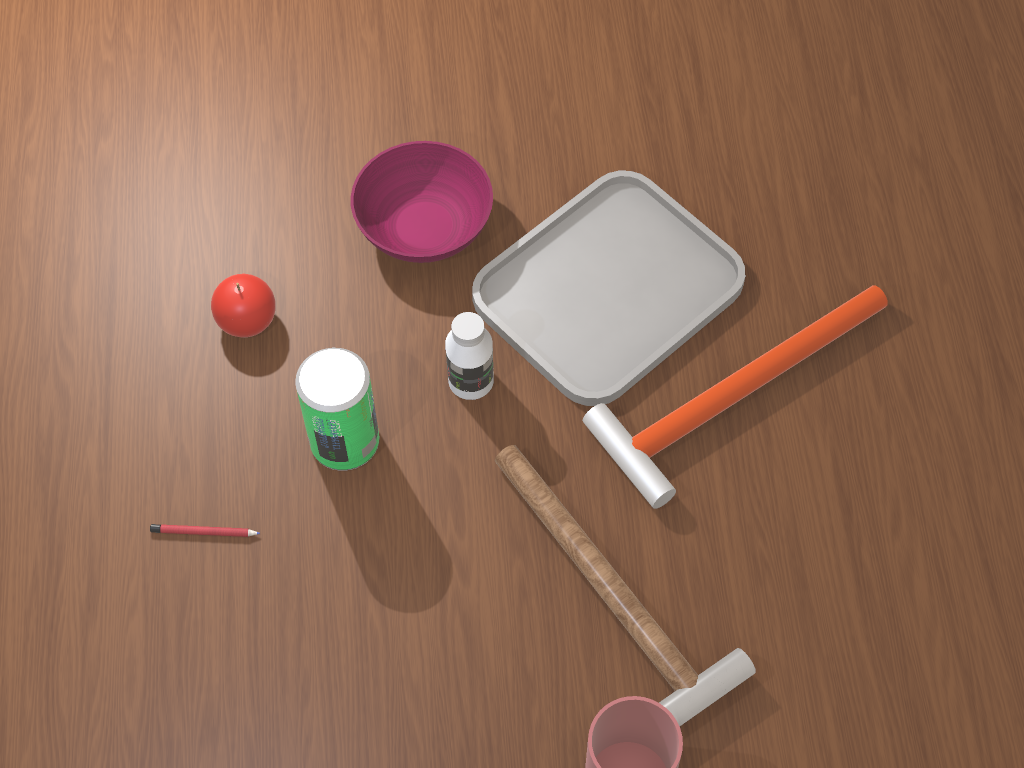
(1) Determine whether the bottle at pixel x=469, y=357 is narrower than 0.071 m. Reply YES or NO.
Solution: YES
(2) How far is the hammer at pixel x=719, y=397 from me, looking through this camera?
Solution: 1.6 m
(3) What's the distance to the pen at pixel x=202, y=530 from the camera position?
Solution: 1.6 m
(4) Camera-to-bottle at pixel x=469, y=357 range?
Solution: 1.6 m
